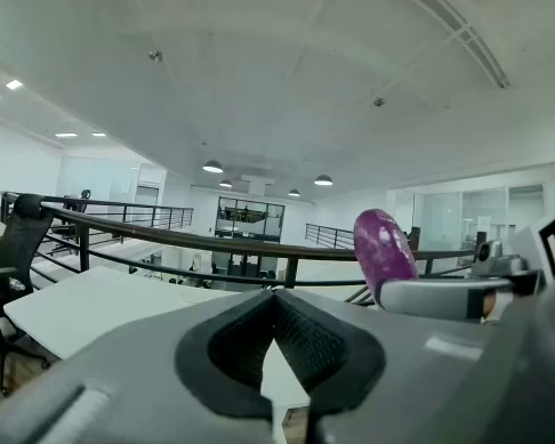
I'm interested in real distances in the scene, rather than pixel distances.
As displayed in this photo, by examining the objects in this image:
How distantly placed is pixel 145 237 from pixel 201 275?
40.6 cm

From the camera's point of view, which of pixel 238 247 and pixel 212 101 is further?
pixel 212 101

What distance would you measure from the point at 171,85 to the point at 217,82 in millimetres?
961

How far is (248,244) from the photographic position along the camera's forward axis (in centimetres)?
99.3

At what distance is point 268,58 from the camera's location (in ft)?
6.957

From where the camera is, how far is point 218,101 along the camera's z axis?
318.2 centimetres

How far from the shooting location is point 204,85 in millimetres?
2681

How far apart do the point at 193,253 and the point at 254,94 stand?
8149 millimetres

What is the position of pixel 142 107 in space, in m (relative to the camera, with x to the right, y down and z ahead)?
(-2.602, -2.155, 2.371)

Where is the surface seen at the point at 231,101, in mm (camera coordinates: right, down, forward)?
(-1014, -2651, 3196)

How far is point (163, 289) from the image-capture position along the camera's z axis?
742 millimetres

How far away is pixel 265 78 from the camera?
2571 millimetres

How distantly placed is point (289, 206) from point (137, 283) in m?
8.718

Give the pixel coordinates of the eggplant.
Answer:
(383, 251)

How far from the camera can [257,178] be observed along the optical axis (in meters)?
7.246

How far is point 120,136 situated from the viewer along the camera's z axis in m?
2.193

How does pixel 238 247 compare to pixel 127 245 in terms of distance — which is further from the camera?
pixel 127 245
